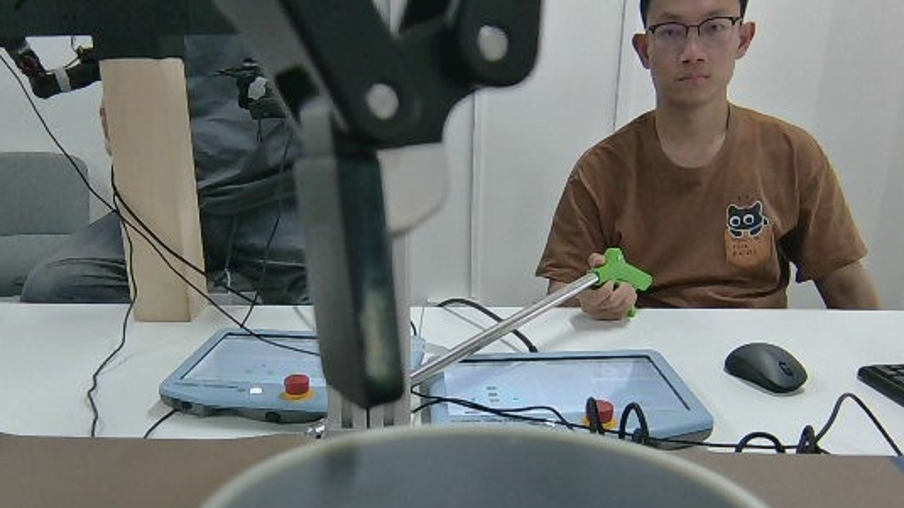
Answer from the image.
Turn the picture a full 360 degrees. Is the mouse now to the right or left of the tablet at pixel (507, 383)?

right

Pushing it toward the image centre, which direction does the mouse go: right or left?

left

